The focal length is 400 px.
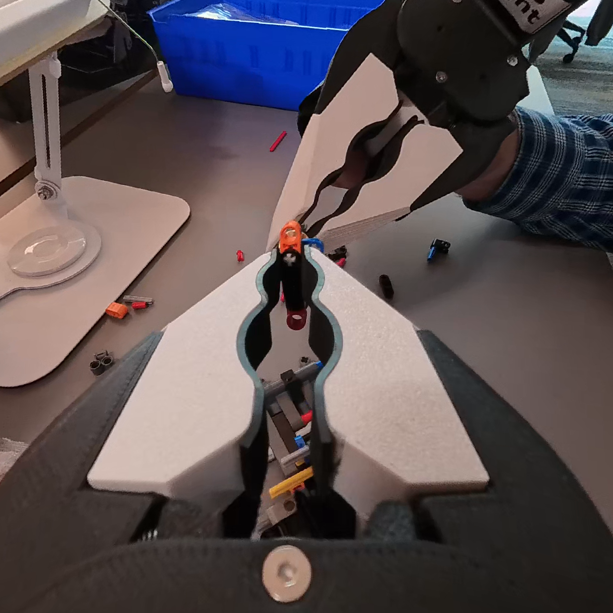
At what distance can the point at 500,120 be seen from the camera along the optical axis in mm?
198

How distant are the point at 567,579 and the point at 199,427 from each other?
5.7cm

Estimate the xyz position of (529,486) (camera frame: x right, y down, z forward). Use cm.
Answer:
(3.4, 2.8, 6.5)

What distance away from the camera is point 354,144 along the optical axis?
179 mm

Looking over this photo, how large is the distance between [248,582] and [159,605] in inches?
0.41

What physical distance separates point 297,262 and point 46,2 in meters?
0.250

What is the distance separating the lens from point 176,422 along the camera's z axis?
72 mm

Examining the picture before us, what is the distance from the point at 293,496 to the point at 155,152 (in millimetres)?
414

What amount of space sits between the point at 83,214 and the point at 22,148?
0.186 metres

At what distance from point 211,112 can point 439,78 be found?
0.422 meters

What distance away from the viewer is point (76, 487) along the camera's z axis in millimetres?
62

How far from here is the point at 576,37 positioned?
109.24 inches

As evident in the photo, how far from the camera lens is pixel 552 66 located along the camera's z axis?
268.1 cm

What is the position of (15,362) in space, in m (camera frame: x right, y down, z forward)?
(-0.202, 0.038, 0.268)

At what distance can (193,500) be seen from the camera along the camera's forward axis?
65mm

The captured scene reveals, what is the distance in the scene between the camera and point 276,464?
0.230 meters

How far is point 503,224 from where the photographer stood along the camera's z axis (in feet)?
1.265

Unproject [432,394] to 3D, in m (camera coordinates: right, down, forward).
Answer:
(0.024, 0.017, 0.080)
